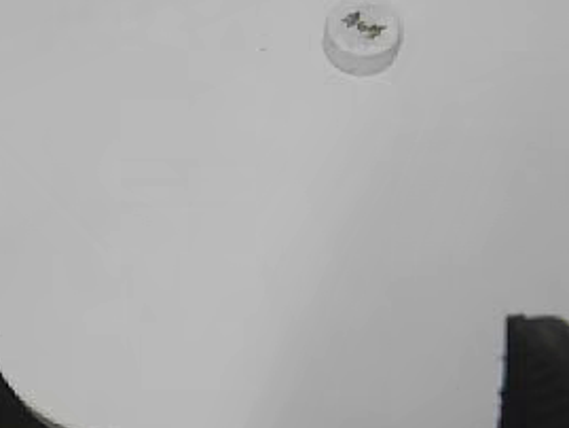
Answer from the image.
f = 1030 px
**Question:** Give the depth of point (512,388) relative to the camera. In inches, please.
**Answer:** Depth: 4.5in.

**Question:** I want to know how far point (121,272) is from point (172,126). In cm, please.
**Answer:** Best guess: 6.2cm.

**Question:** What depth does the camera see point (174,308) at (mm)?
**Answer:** Maybe 361mm.

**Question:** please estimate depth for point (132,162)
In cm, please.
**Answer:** Its depth is about 38.6cm.

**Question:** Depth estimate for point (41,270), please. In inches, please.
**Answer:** It's about 14.4in away.

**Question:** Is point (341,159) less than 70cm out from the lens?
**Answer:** yes

